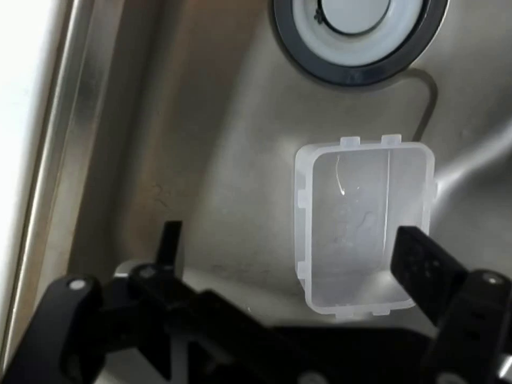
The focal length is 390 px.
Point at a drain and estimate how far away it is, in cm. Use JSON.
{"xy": [354, 40], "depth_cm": 42.7}
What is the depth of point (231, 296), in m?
0.477
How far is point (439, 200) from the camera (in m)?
0.458
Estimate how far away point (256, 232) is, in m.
0.460
